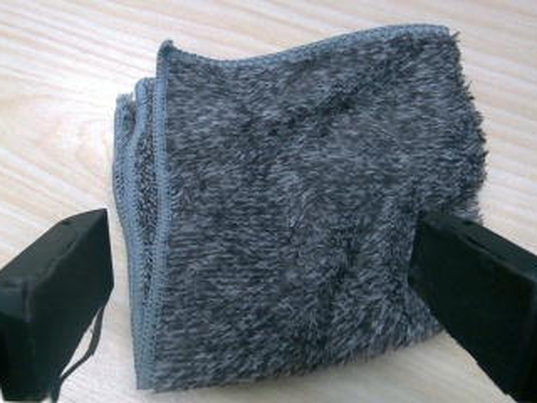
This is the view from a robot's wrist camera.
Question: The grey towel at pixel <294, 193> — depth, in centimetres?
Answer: 15.2 centimetres.

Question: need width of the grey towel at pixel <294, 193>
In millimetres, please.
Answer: 148 millimetres.

